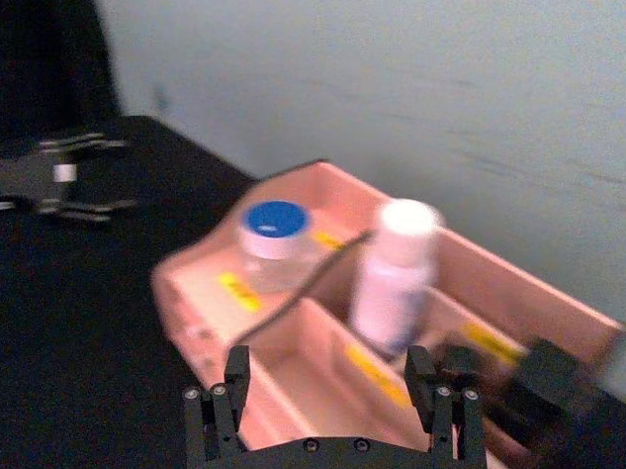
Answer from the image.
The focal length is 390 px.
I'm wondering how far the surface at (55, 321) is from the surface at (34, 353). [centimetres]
~4 centimetres
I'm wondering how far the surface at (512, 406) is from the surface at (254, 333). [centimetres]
~16 centimetres
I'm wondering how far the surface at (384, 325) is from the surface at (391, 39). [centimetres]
~27 centimetres
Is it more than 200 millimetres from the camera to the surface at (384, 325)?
Yes
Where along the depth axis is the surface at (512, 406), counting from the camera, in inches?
The surface at (512, 406) sits about 8 inches away.
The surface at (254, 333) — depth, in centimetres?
I'd say 26 centimetres.
